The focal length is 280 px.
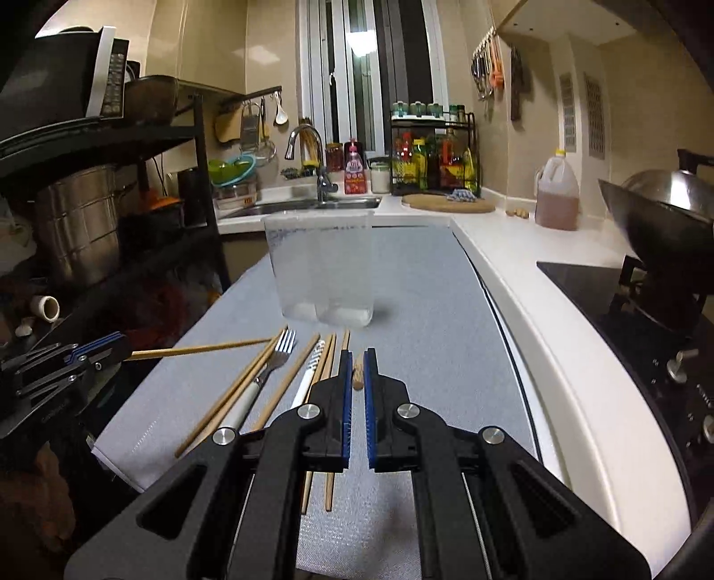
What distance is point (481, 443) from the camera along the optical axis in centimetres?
6.4

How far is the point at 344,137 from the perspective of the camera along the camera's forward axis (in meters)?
1.316

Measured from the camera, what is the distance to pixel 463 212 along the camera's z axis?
31.86 inches

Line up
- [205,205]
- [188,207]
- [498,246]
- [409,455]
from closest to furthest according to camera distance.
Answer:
[409,455] → [498,246] → [205,205] → [188,207]

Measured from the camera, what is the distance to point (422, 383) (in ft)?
0.915

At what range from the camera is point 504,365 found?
28.3 cm

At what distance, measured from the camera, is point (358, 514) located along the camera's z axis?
15.6cm

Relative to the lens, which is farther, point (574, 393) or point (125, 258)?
point (125, 258)

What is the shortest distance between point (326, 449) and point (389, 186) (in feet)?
4.280

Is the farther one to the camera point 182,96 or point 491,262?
point 182,96

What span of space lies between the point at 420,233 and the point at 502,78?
2.143 ft

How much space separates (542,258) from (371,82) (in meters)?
1.295

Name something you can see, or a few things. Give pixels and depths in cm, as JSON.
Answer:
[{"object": "fork", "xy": [283, 345], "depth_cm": 35.1}, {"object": "translucent two-compartment container", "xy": [323, 267], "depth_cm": 36.6}, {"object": "striped white-handled utensil", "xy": [312, 361], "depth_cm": 31.4}, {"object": "round board", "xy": [446, 203], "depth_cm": 88.3}, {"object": "white counter", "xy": [513, 250], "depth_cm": 48.6}]

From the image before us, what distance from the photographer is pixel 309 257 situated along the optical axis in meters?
0.362

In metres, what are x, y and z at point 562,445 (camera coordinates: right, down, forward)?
(0.175, 0.130, 0.154)

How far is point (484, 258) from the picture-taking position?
448mm

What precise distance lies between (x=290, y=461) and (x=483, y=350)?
30.8 cm

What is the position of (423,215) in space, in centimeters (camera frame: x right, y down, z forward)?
(20.2, -23.1, 79.0)
